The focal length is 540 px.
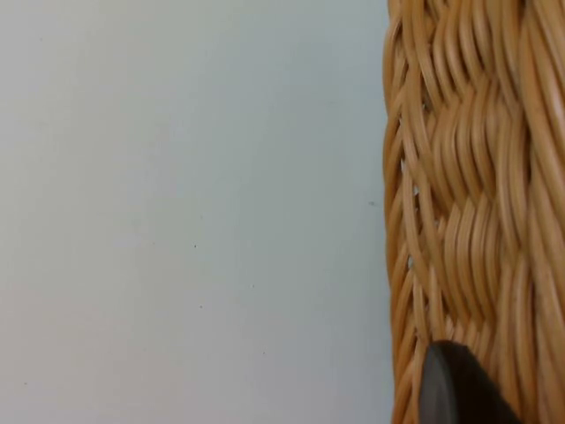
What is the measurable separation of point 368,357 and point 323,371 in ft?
0.109

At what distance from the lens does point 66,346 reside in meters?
0.241

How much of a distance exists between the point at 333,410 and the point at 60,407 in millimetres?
143

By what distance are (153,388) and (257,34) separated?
21.2cm

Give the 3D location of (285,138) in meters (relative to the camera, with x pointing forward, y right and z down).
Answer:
(0.326, 0.000, -0.050)

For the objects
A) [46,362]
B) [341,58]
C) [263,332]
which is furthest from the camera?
[341,58]

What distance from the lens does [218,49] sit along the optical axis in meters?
0.315

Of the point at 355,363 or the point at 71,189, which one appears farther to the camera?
the point at 355,363

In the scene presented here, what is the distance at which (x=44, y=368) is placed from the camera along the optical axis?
0.771 ft

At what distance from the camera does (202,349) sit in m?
0.272

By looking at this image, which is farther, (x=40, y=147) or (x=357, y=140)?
(x=357, y=140)

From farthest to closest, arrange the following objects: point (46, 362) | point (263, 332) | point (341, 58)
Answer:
point (341, 58), point (263, 332), point (46, 362)

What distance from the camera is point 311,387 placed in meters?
0.299

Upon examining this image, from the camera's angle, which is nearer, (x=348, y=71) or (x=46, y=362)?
(x=46, y=362)

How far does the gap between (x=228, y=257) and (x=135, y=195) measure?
5.8cm

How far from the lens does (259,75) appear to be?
0.327 metres

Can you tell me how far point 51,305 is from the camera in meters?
0.242

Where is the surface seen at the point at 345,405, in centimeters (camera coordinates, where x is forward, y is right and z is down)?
(30.7, 3.4, 10.3)

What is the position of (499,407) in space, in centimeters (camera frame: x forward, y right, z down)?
(8.3, 3.2, 2.8)

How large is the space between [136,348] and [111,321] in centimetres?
1.7

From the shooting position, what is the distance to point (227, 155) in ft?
0.995

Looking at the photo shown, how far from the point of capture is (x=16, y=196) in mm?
244

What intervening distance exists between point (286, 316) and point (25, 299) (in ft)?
0.430
